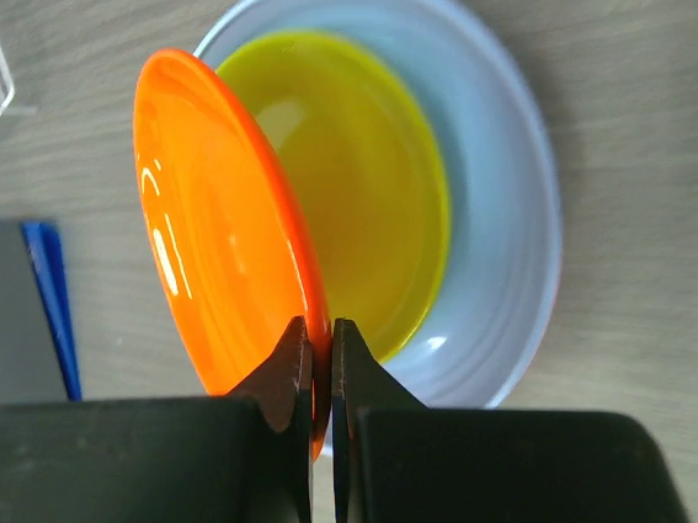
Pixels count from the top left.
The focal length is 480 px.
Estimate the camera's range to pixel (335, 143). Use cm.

19.8

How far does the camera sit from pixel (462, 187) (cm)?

19.2

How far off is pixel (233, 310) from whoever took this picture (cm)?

20.3

